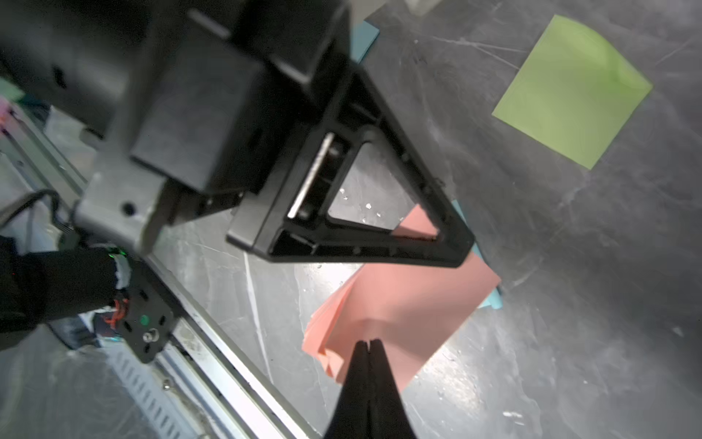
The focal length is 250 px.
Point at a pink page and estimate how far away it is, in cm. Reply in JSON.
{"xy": [408, 305], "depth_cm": 10.6}
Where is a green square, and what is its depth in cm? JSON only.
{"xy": [574, 95], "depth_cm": 16.8}
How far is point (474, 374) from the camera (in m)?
0.182
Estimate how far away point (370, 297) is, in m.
0.104
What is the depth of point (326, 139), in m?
0.076
